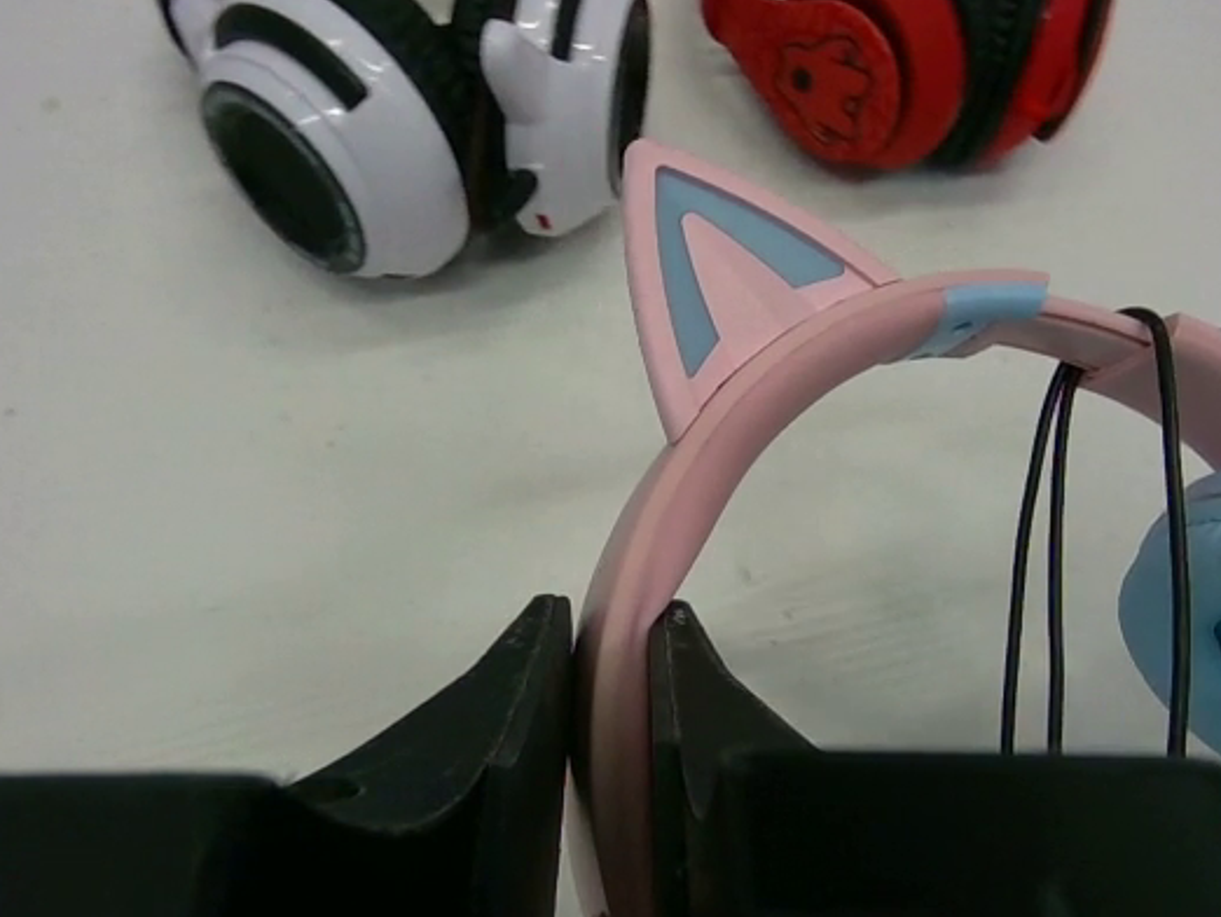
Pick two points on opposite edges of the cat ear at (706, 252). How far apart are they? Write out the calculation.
True span ≈ 3.9 cm
Edges: (631, 148), (771, 341)
Span in the image = sqrt((771 - 631)^2 + (341 - 148)^2) = 238 px
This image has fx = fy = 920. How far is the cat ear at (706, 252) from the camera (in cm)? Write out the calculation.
Distance = focal length * true span / span in the image = 920 * 3.9 / 238 = 15.1 cm
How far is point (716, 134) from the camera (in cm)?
37.9
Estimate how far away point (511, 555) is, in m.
0.296
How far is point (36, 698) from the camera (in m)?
0.259
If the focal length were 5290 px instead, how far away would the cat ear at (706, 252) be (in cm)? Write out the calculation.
Distance = focal length * true span / span in the image = 5290 * 3.9 / 238 = 86.7 cm
